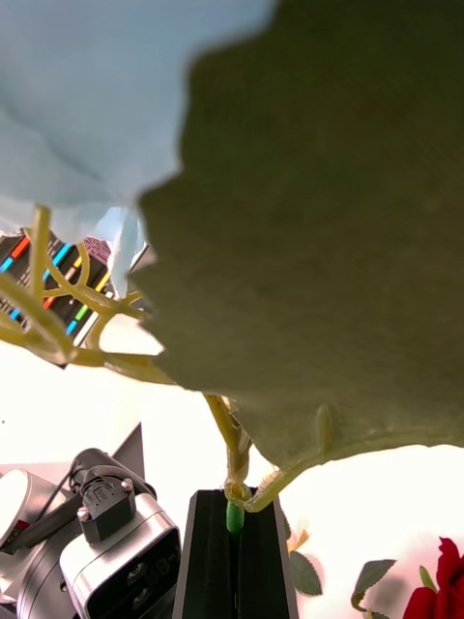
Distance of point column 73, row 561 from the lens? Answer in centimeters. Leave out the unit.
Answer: 14.7
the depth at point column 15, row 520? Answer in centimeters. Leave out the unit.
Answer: 26.4
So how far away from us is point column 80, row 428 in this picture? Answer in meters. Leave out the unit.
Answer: 2.497
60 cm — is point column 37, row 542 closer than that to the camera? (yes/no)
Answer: Yes.
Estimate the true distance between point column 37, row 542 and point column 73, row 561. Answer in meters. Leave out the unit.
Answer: 0.149
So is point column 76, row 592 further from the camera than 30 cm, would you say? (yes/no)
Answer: No.
